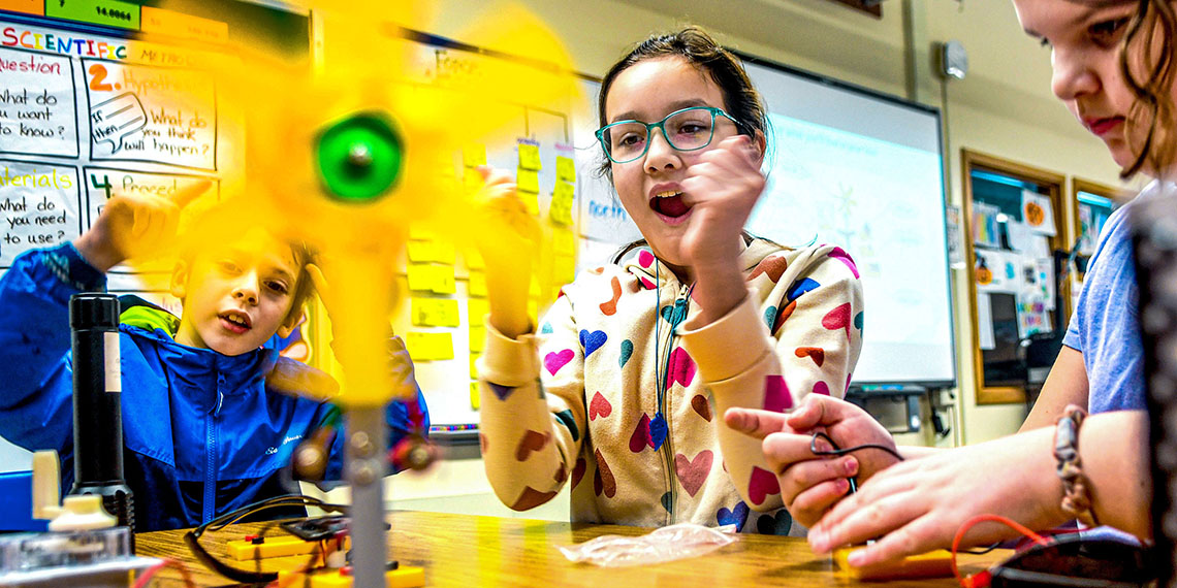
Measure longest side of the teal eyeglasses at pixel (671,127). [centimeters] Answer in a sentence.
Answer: At its longest, the teal eyeglasses at pixel (671,127) measure roughly 13.9cm.
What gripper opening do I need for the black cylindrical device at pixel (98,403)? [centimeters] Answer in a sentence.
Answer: The black cylindrical device at pixel (98,403) has a width of 3.6cm.
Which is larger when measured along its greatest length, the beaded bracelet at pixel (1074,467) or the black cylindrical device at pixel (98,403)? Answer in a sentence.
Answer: Physically, out of the black cylindrical device at pixel (98,403) and the beaded bracelet at pixel (1074,467), the larger is the black cylindrical device.
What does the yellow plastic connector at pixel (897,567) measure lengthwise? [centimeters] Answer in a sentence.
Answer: Along its longest axis, the yellow plastic connector at pixel (897,567) measures 7.6cm.
